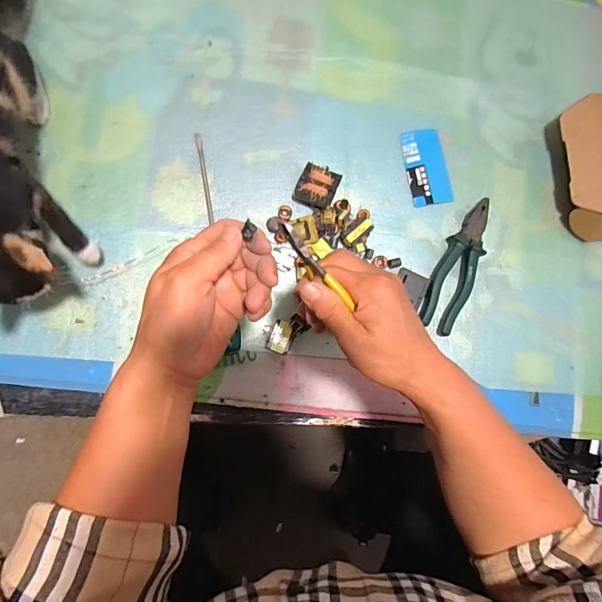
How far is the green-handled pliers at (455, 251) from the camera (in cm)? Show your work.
Opposite edges: (485, 197), (429, 324)
Physical span across the line of sight ≈ 18.9 cm
Apparent span = √((485 − 429)² + (324 − 197)²) = 139 px
Focal length ≈ 380 px
Distance = focal length × physical span ÷ apparent span = 380 × 18.9 ÷ 139 = 51.7 cm
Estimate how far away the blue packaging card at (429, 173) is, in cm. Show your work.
Opposite edges: (416, 130), (434, 204)
Physical span across the line of sight ≈ 10.7 cm
Apparent span = √((434 − 416)² + (204 − 130)²) = 76 px
Distance = focal length × physical span ÷ apparent span = 380 × 10.7 ÷ 76 = 53.5 cm
